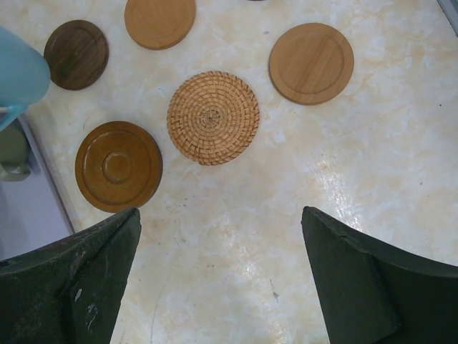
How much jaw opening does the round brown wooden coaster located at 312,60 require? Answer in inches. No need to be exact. 4
